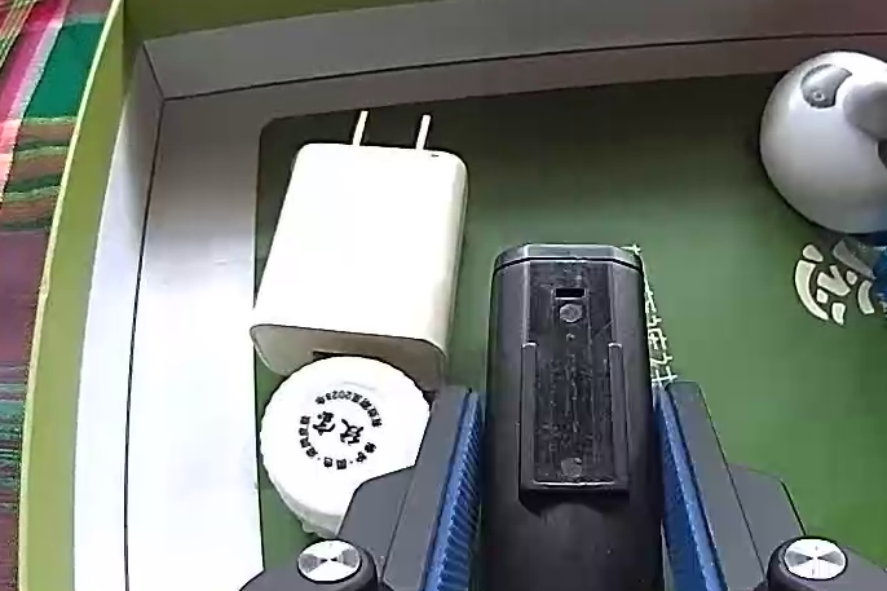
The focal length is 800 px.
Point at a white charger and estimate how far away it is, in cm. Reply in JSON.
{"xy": [363, 261], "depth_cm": 12.8}
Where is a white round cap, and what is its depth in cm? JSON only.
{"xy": [341, 424], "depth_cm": 11.2}
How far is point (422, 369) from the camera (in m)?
0.125
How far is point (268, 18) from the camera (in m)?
0.161
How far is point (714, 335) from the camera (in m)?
0.149
